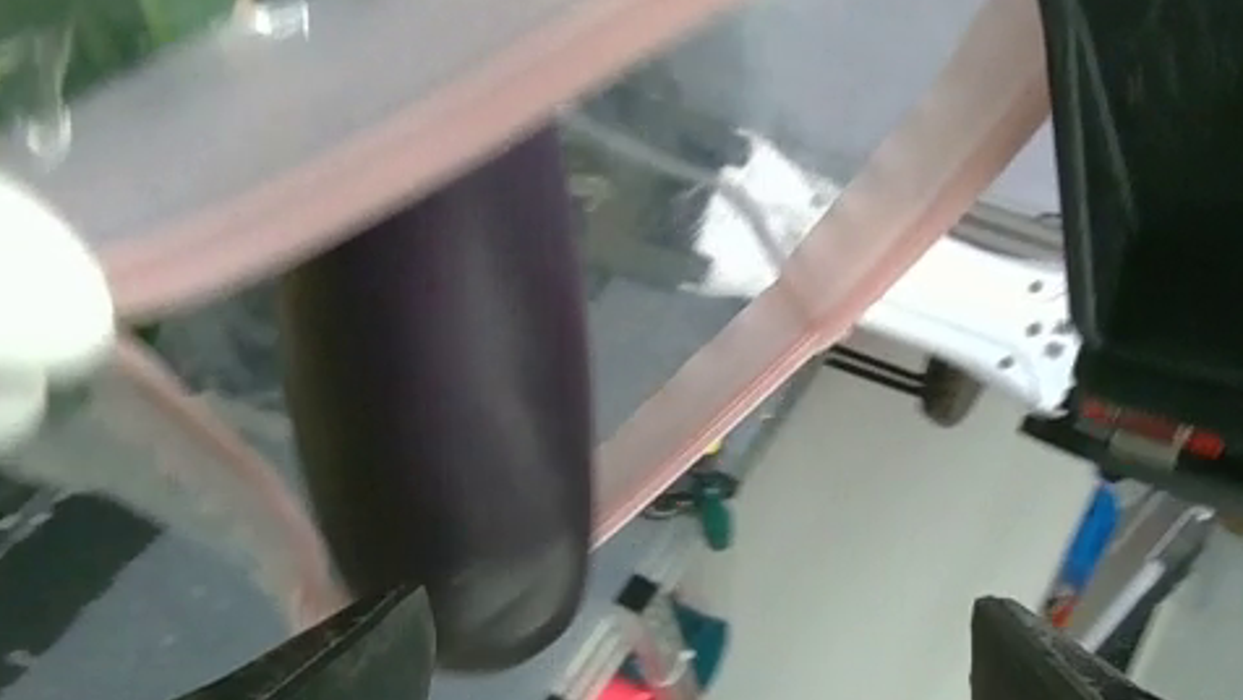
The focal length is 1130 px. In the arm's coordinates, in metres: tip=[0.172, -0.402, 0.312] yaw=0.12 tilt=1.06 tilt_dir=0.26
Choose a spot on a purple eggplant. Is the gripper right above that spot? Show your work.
Purple eggplant: pixel (429, 393)
Where the gripper would land: (501, 518)
Gap right in the image ≈ 0.000 m
Gap up in the image ≈ 0.021 m
Image right, in the arm's axes = (cos(yaw), sin(yaw)) = (cos(0.12), sin(0.12)) = (0.993, 0.120)
Image up, in the arm's axes = (-sin(yaw), cos(yaw)) = (-0.120, 0.993)
Move = gap right × image right + gap up × image up = 0.000 × (0.993, 0.120) + 0.021 × (-0.120, 0.993) = (-0.003, 0.021) m
Goal = tip + move = (0.172, -0.402) + (-0.003, 0.021) = (0.169, -0.381) m
Length of the move = √((-0.003)² + 0.021²) = 0.021 m
Lined up (within 0.02 m)? 0.021 ≥ 0.02, so no
